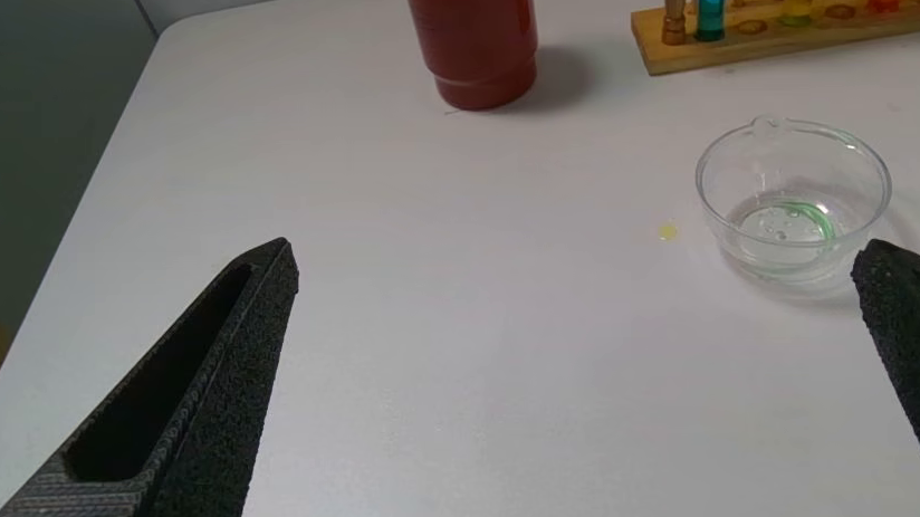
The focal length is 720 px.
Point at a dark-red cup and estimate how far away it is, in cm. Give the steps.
Location: (476, 56)
Opposite edges: (418, 35), (531, 1)
Size in the image = √((531 − 418)² + (35 − 1)²) = 118 px
Real size ≈ 7.4 cm
Distance = focal length × real size ÷ size in the image = 720 × 7.4 ÷ 118 = 45.2 cm
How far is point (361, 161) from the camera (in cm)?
46.9
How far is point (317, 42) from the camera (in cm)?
58.1
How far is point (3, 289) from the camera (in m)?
0.934
